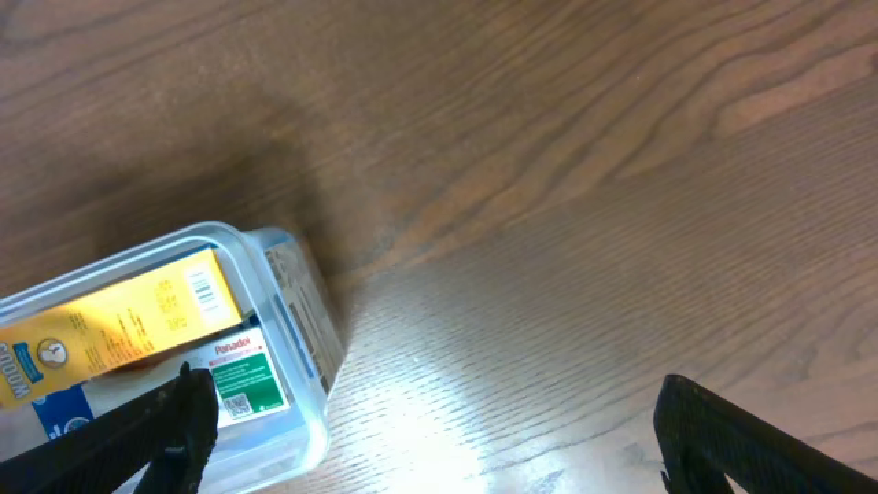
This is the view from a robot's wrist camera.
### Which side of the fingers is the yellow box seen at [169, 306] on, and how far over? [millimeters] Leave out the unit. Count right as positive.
-131

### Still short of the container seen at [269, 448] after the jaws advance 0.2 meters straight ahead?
Nope

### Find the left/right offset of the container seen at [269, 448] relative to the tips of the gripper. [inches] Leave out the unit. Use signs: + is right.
-3.8

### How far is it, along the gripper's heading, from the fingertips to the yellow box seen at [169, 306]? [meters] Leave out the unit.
0.113

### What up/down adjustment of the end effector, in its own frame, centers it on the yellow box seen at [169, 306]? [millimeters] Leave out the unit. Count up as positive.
-47

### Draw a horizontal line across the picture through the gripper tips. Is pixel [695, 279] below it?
Nope

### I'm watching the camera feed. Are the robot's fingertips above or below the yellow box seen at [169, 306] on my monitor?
Below

